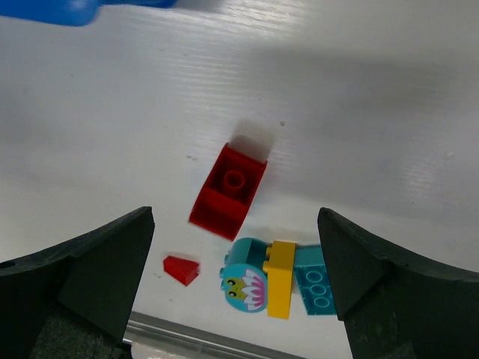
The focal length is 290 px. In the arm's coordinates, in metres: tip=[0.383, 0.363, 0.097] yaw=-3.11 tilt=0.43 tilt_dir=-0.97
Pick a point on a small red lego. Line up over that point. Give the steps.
Small red lego: at (227, 194)
Where the gripper would land: (256, 168)
Offset right in the picture ≈ -0.014 m
Offset up in the picture ≈ -0.010 m
Picture right, in the arm's axes = (cos(yaw), sin(yaw)) = (cos(-3.11), sin(-3.11)) = (-1.000, -0.032)
Picture up, in the arm's axes = (-sin(yaw), cos(yaw)) = (0.032, -1.000)
Move = offset right × picture right + offset up × picture up = -0.014 × (-1.000, -0.032) + (-0.010) × (0.032, -1.000) = (0.014, 0.010) m
Goal = tip + move = (0.383, 0.363) + (0.014, 0.010) = (0.397, 0.373) m
Length of the move = √(0.014² + 0.010²) = 0.017 m
Already lined up (within 0.02 m)? 0.017 < 0.02, so yes
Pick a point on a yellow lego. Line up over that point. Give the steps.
Yellow lego: at (278, 268)
Where the gripper would land: (256, 168)
Offset right in the picture ≈ 0.019 m
Offset up in the picture ≈ -0.086 m
Picture right, in the arm's axes = (cos(yaw), sin(yaw)) = (cos(-3.11), sin(-3.11)) = (-1.000, -0.032)
Picture up, in the arm's axes = (-sin(yaw), cos(yaw)) = (0.032, -1.000)
Move = offset right × picture right + offset up × picture up = 0.019 × (-1.000, -0.032) + (-0.086) × (0.032, -1.000) = (-0.022, 0.085) m
Goal = tip + move = (0.383, 0.363) + (-0.022, 0.085) = (0.361, 0.448) m
Length of the move = √((-0.022)² + 0.085²) = 0.088 m
Already lined up (within 0.02 m)? 0.088 ≥ 0.02, so no
